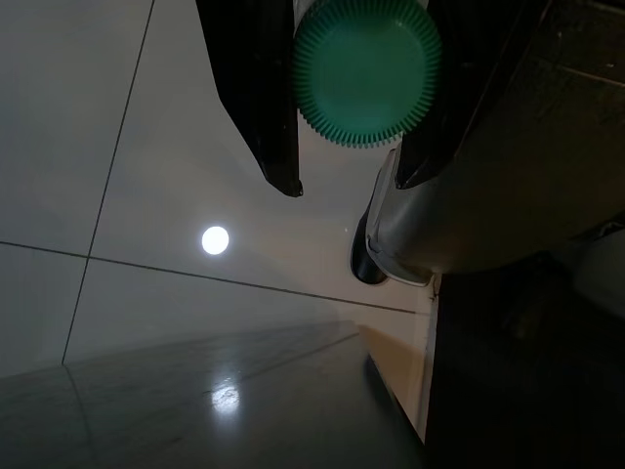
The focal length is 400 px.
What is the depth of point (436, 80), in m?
0.075
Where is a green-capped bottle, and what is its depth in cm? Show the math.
Position in the image: (367, 68)
Endpoints: (292, 73), (441, 73)
Apparent size = 441 − 292 = 149 px
Real size ≈ 2.8 cm
Distance = focal length × real size / apparent size = 400 × 2.8 / 149 = 7.5 cm
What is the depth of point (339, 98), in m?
0.077
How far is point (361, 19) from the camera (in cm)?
6.9
